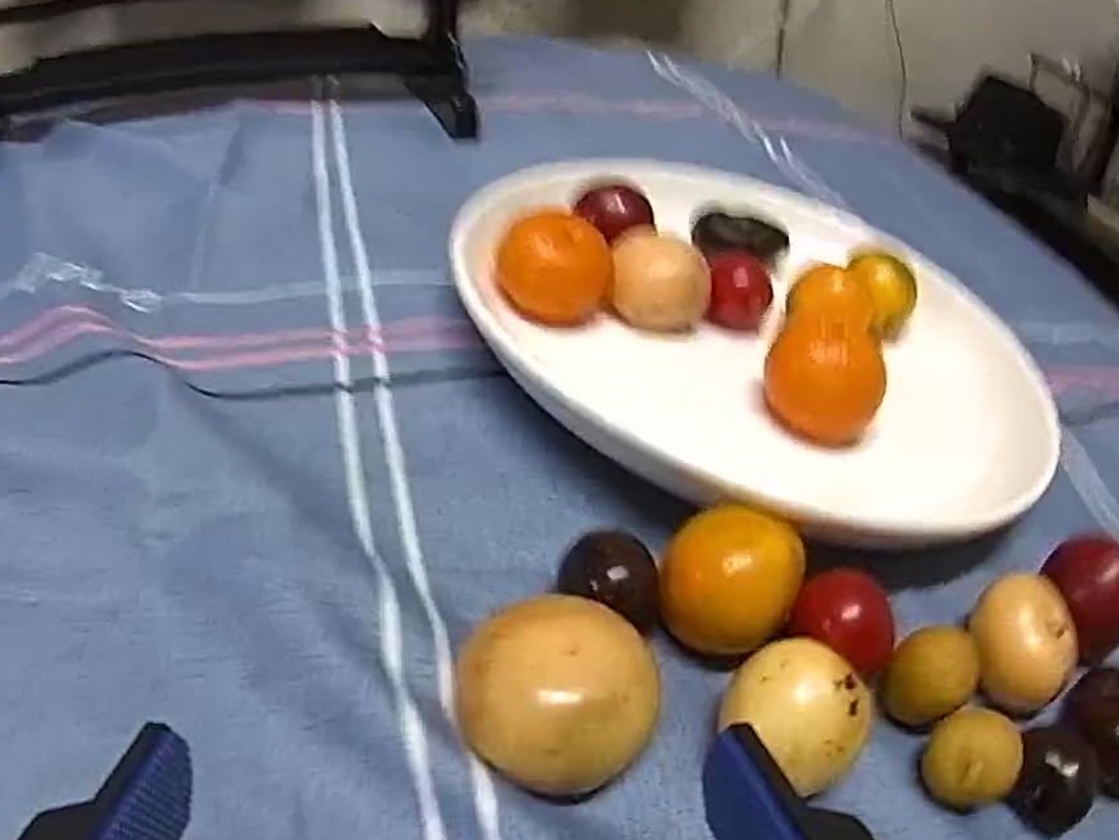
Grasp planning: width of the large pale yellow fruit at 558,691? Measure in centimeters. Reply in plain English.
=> Something like 4.5 cm.
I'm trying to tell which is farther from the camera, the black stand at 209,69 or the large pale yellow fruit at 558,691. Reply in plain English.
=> Probably the black stand.
